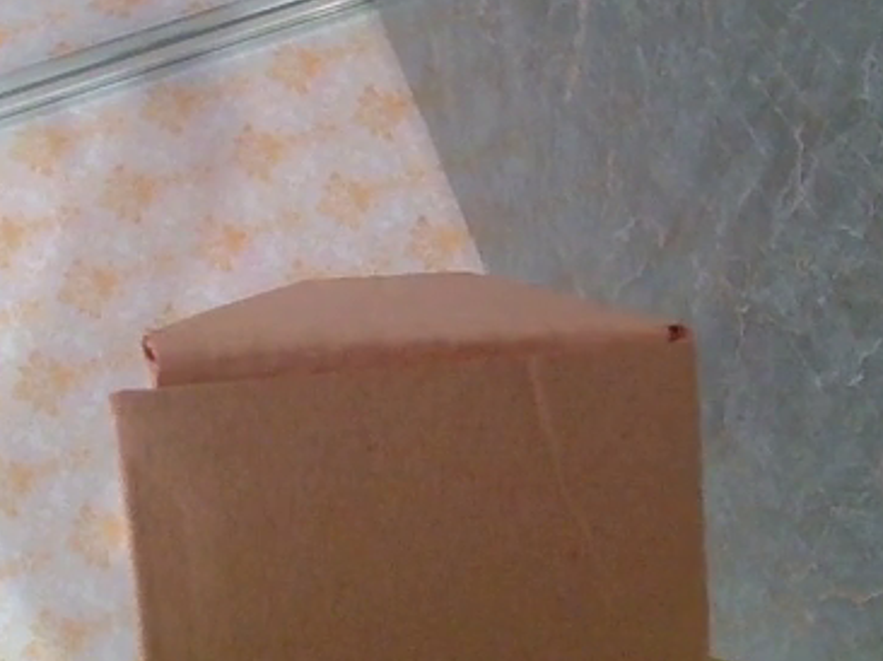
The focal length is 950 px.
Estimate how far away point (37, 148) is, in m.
0.87
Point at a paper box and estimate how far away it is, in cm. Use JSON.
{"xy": [411, 493], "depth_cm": 6.7}
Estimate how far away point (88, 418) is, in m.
0.83
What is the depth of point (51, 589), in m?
0.81
